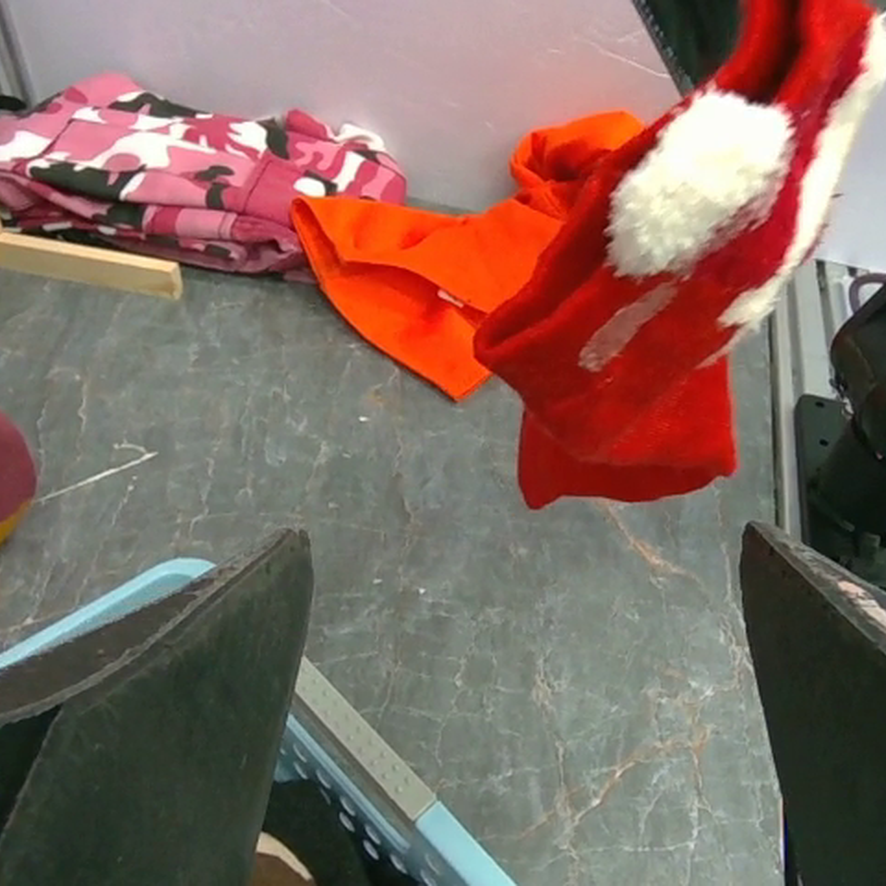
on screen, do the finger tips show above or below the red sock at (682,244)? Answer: below
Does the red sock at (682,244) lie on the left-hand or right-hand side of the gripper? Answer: right
